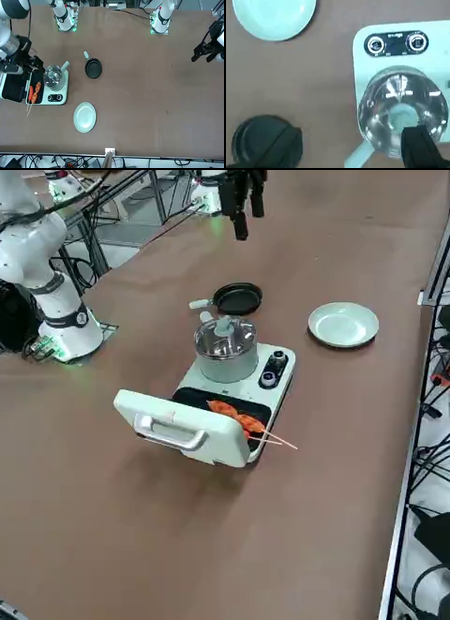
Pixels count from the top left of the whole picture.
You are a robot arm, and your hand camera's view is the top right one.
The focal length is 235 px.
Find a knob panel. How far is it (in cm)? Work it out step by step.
Location: (396, 43)
Opposite edges: (363, 46), (428, 41)
Span in pixels = √((428 − 363)² + (46 − 41)²) = 65 px
Real span ≈ 13.4 cm
Distance from the camera = focal length × real span ÷ span in pixels = 235 × 13.4 ÷ 65 = 48.4 cm
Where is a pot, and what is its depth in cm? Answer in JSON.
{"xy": [402, 112], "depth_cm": 38.6}
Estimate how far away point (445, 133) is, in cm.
49.7
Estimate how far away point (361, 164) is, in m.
0.453
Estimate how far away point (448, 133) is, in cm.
49.6
